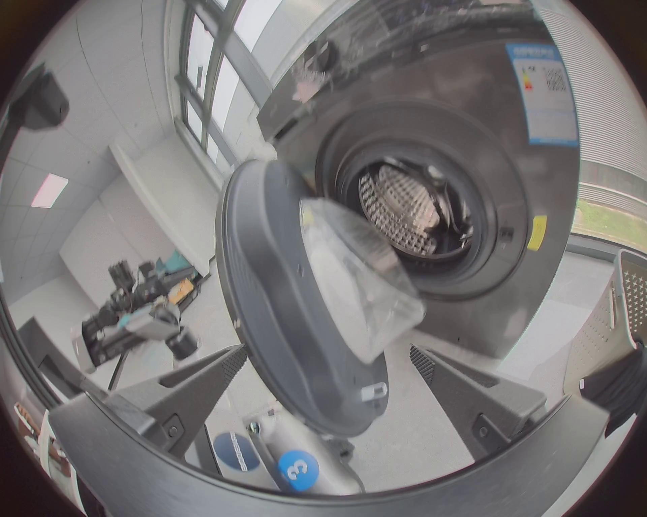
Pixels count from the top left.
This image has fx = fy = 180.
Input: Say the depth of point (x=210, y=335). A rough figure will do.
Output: 4 ft
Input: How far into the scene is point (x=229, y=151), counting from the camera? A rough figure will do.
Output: 7 ft
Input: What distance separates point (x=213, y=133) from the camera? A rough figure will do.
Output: 6 ft
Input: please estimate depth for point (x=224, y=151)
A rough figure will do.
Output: 7 ft
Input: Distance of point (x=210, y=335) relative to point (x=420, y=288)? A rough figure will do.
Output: 5 ft
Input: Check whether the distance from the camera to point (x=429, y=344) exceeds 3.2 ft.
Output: no
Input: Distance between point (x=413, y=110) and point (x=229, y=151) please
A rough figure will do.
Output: 9 ft
